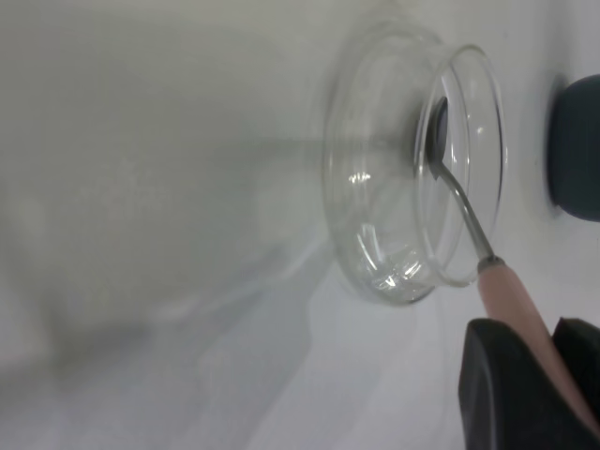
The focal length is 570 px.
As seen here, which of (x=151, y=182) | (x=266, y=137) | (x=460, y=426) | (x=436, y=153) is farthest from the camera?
(x=460, y=426)

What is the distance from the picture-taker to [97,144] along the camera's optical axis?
10.5 centimetres

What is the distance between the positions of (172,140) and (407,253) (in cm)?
11.4

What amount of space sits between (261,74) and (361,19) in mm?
50

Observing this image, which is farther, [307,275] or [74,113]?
[307,275]

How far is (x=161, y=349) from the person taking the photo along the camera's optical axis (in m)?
0.120

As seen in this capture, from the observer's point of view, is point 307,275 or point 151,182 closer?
point 151,182

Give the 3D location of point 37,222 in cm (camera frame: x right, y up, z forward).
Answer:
(-4.5, 0.2, 9.7)

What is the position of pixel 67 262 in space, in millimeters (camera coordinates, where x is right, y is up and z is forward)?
(-42, -6, 102)

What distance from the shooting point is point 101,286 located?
0.353ft

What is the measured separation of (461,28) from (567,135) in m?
0.140

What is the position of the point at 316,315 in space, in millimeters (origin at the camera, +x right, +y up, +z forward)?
(3, -24, 166)

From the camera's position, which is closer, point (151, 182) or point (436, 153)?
point (151, 182)

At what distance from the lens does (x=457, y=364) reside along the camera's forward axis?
258mm

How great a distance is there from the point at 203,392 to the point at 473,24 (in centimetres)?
19.4

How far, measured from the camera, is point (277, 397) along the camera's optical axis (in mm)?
153

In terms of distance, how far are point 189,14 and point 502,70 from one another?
200 millimetres

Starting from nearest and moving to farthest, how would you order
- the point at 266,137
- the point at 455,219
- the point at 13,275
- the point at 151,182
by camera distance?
the point at 13,275 < the point at 151,182 < the point at 266,137 < the point at 455,219

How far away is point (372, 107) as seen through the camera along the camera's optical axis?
0.596ft

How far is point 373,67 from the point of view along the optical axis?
0.180 metres

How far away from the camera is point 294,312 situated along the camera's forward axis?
15.7cm

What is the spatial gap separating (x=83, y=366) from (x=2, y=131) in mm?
44

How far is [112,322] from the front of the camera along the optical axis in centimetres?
11.0
